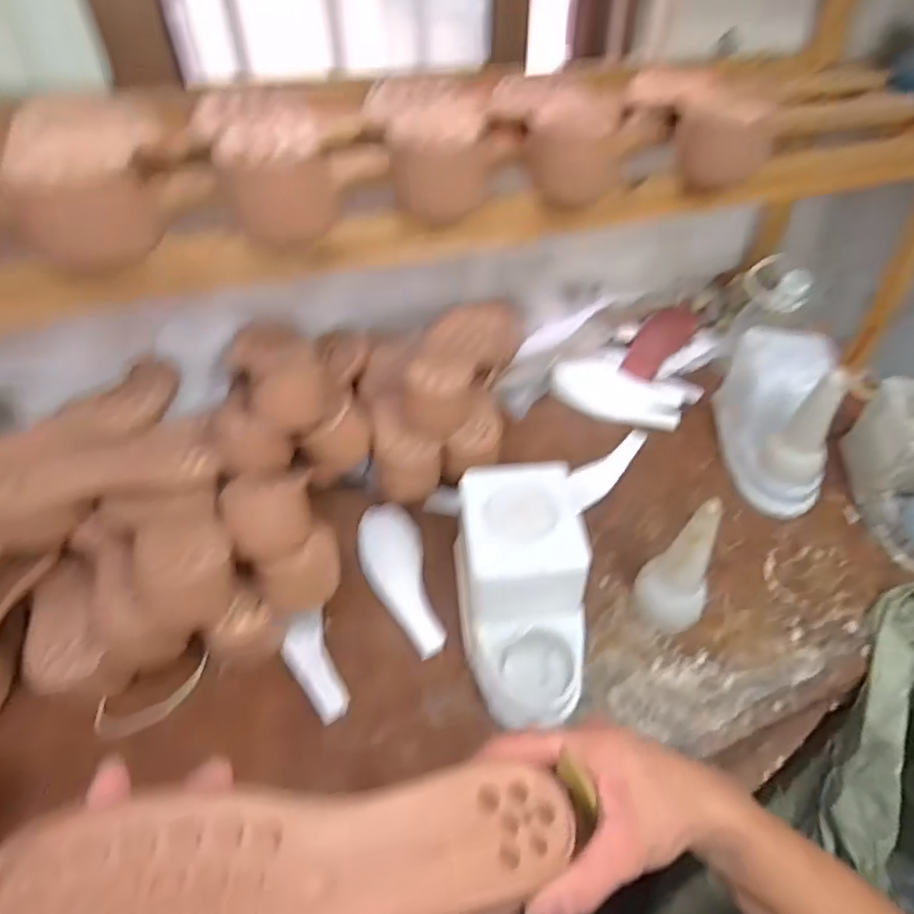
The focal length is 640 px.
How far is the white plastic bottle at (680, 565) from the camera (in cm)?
58.3
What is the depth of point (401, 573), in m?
0.618
